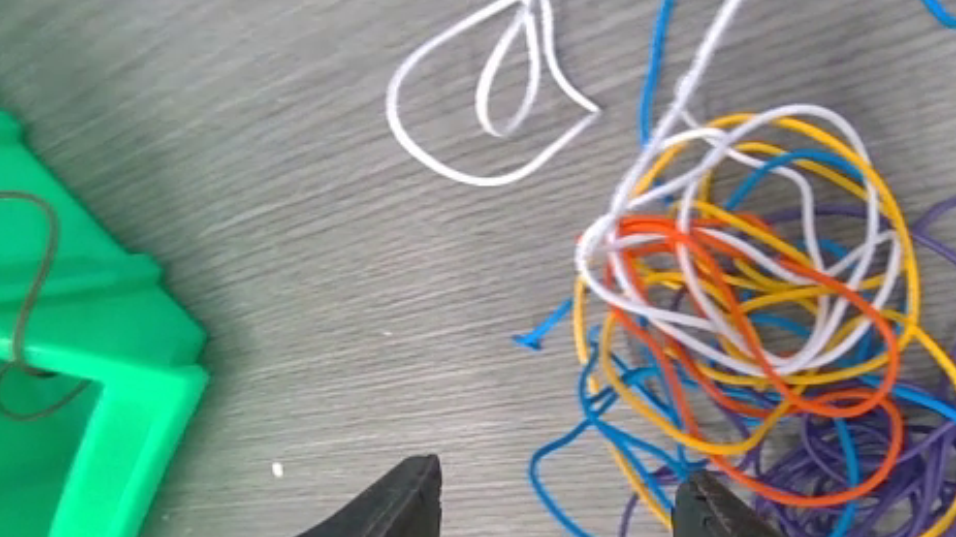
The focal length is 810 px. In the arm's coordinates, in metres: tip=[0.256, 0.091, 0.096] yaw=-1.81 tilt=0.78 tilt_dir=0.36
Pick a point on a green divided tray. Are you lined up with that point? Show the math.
Green divided tray: pixel (25, 513)
Where the gripper would land if it went straight down: (671, 407)
Error right in the picture ~ -0.262 m
Error up in the picture ~ -0.075 m
Picture right, in the arm's axes = (cos(yaw), sin(yaw)) = (cos(-1.81), sin(-1.81)) = (-0.237, -0.972)
Picture up, in the arm's axes = (-sin(yaw), cos(yaw)) = (0.972, -0.237)
Move = error right * picture right + error up * picture up = -0.262 * (-0.237, -0.972) + (-0.075) * (0.972, -0.237) = (-0.011, 0.272) m
Target = tip + move = (0.256, 0.091) + (-0.011, 0.272) = (0.245, 0.363) m
Length of the move = sqrt((-0.011)**2 + 0.272**2) = 0.272 m
Lined up (within 0.02 m)? 0.272 >= 0.02, so no
